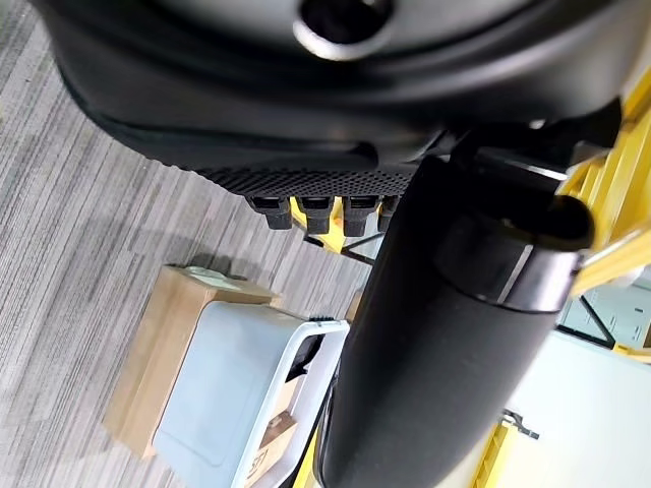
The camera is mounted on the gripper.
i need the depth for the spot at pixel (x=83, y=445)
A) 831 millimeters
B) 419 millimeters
A
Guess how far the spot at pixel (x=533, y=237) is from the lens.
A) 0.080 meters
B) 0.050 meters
B
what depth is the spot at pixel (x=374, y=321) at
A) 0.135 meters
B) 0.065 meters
B
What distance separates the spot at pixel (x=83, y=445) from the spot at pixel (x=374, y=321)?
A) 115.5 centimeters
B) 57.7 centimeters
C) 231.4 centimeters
A
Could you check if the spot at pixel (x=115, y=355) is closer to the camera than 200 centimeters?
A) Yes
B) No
A
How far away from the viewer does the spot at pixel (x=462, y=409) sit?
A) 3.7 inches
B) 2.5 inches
B
